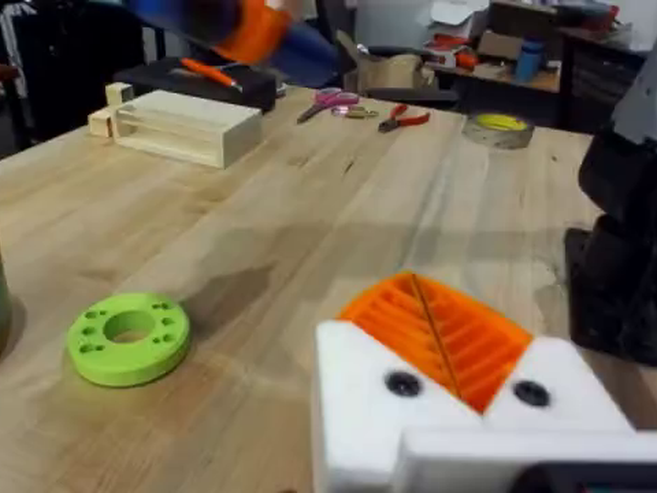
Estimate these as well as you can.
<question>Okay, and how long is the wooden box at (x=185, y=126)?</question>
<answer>8.2 inches.</answer>
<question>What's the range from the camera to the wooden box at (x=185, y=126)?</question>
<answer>26.8 inches.</answer>
